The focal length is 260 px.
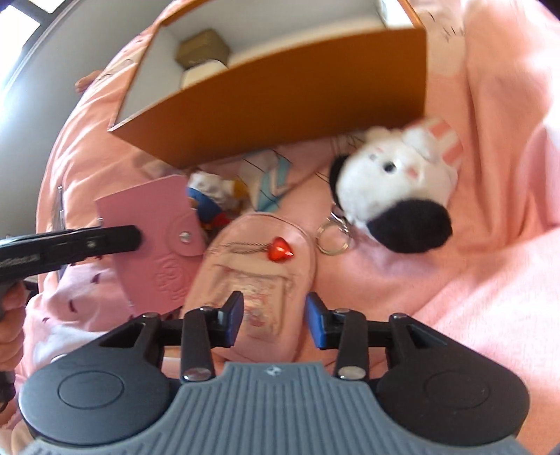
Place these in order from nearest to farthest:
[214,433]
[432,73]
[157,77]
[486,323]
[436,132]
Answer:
[214,433]
[486,323]
[436,132]
[432,73]
[157,77]

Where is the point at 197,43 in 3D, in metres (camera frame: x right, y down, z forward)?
(-0.111, -0.274, 0.288)

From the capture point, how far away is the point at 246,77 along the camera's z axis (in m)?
0.166

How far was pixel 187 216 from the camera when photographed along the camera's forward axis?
19.7 centimetres

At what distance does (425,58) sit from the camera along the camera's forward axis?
0.413 ft

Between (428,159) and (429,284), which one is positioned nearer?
(428,159)

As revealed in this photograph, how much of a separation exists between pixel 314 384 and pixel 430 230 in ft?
0.366

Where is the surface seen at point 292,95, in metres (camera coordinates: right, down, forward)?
(0.013, -0.110, 0.185)

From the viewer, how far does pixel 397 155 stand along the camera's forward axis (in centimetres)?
14.0

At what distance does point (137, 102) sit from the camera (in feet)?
0.826

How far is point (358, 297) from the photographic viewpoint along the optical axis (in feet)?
0.621

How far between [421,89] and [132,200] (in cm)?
23.7

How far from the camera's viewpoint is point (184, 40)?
0.306m

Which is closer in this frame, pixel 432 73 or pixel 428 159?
pixel 428 159

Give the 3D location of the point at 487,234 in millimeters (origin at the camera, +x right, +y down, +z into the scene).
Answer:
(158, -1, 148)

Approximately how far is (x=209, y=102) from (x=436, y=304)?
23.5cm

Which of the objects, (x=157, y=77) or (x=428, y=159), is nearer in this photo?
(x=428, y=159)

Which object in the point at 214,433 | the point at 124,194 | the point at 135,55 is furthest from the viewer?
the point at 135,55

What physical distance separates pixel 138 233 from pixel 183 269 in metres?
0.047

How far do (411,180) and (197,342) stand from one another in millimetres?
133

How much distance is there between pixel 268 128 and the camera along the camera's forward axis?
0.232 m

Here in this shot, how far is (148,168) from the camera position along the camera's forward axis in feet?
0.978

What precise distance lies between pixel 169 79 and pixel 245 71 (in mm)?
217
